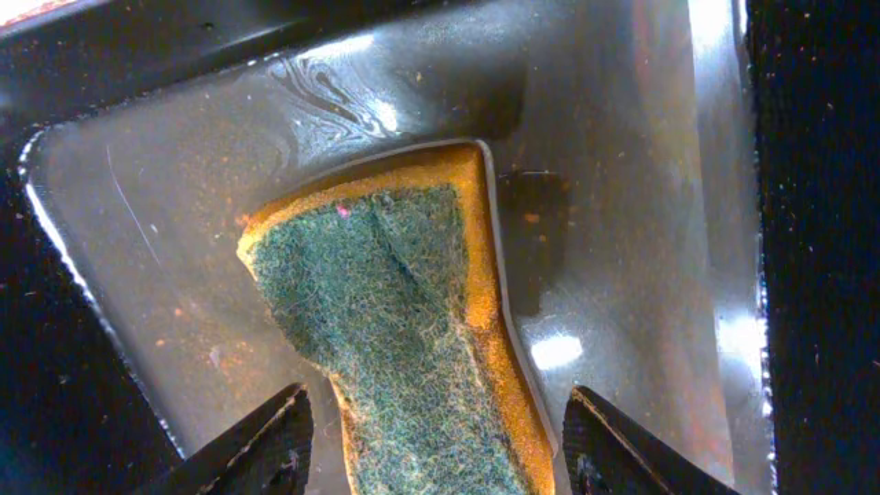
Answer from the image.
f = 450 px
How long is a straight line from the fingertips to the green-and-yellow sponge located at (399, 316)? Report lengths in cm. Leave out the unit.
2.2
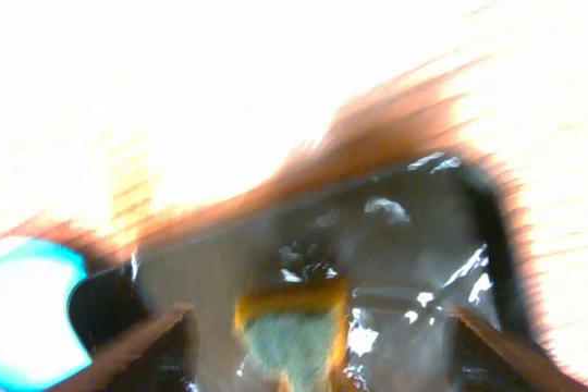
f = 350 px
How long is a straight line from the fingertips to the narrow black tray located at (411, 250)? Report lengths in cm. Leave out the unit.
9.0
